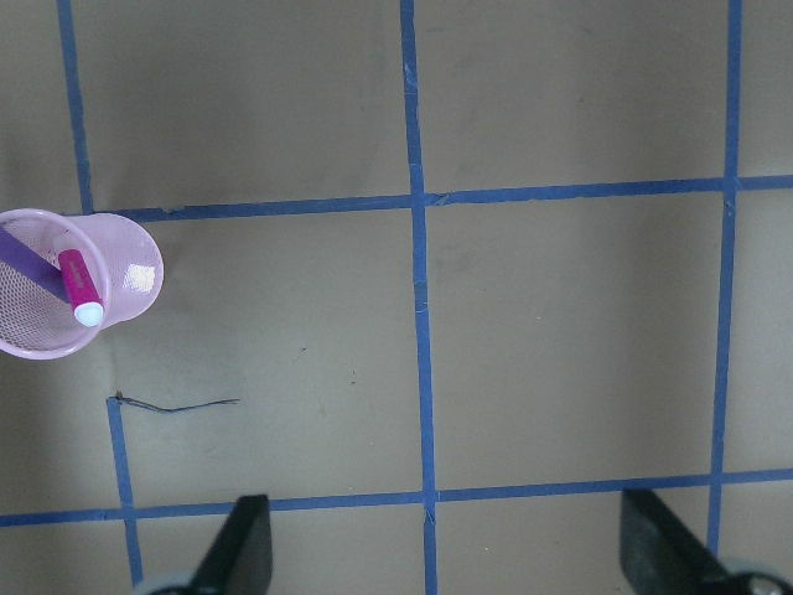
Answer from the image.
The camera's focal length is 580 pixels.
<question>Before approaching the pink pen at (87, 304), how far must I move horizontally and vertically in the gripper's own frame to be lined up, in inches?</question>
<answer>Left 7.5 in, up 1.4 in.</answer>
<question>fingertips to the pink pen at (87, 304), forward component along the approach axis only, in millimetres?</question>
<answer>171 mm.</answer>
